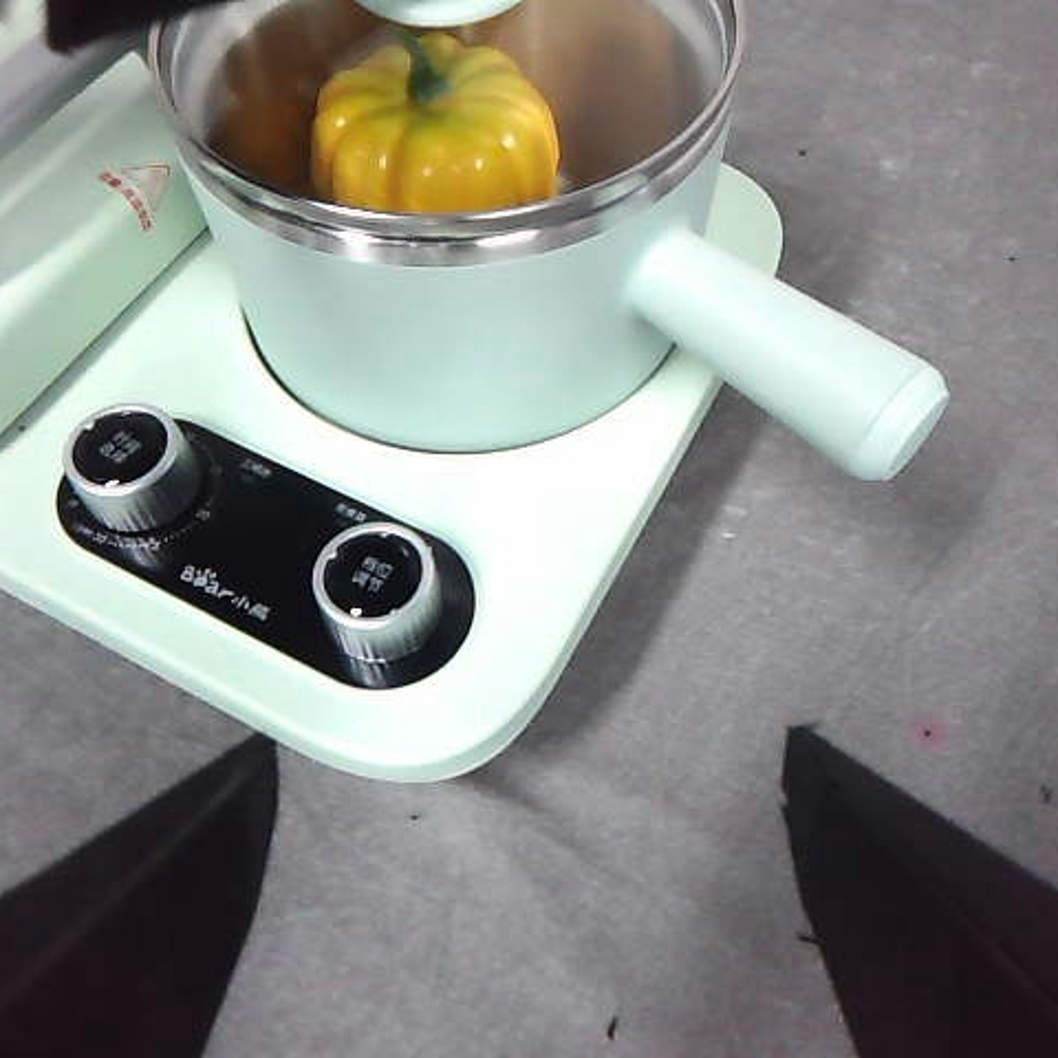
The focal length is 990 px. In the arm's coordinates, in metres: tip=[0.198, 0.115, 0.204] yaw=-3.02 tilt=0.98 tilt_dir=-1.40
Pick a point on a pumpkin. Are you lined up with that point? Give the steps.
Pumpkin: at (433, 115)
Going straight down, the gripper lands at: (577, 1019)
Offset right in the picture ≈ -0.035 m
Offset up in the picture ≈ 0.235 m
Picture right, in the arm's axes = (cos(yaw), sin(yaw)) = (cos(-3.02), sin(-3.02)) = (-0.993, -0.121)
Picture up, in the arm's axes = (-sin(yaw), cos(yaw)) = (0.121, -0.993)
Move = offset right · picture right + offset up · picture up = -0.035 · (-0.993, -0.121) + 0.235 · (0.121, -0.993) = (0.063, -0.229) m
New position = tip + move = (0.198, 0.115) + (0.063, -0.229) = (0.261, -0.114) m
Length of the move = √(0.063² + (-0.229)²) = 0.238 m
Lined up (within 0.02 m)? 0.238 ≥ 0.02, so no
